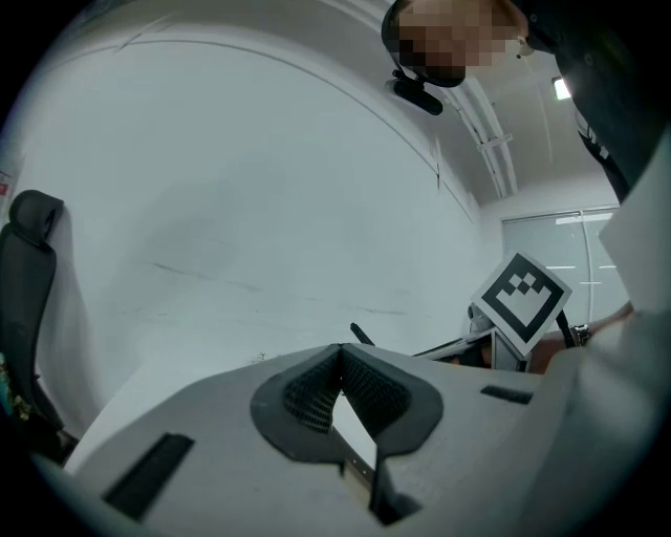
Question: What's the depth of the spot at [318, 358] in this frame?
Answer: 3.5 inches

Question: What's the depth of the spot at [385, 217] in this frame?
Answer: 29.1 inches

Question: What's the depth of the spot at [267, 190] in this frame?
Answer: 18.6 inches

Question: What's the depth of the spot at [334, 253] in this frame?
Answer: 23.3 inches

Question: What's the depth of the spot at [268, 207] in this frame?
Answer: 18.7 inches

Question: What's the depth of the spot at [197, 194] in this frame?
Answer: 14.2 inches

